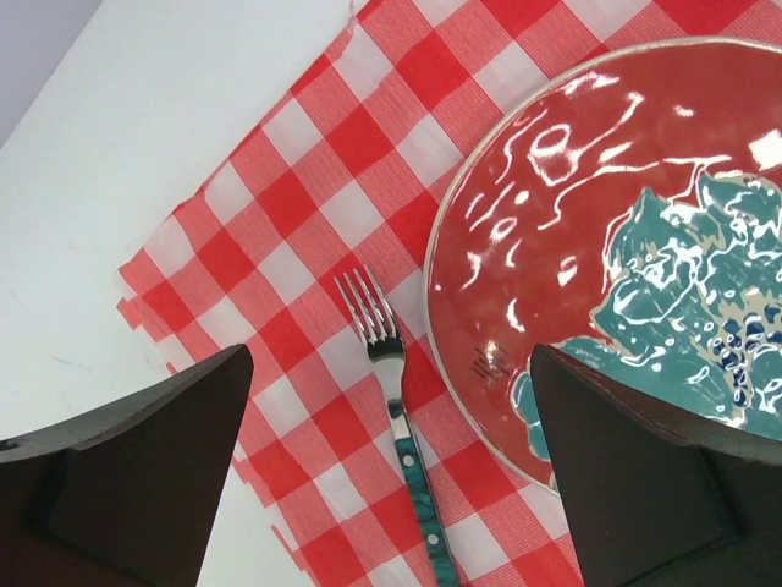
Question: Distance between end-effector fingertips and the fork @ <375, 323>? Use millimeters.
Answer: 129 millimeters in a straight line.

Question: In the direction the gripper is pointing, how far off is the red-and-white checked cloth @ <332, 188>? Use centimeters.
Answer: Close to 14.9 centimeters.

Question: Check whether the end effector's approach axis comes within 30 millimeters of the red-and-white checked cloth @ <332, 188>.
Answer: Nope

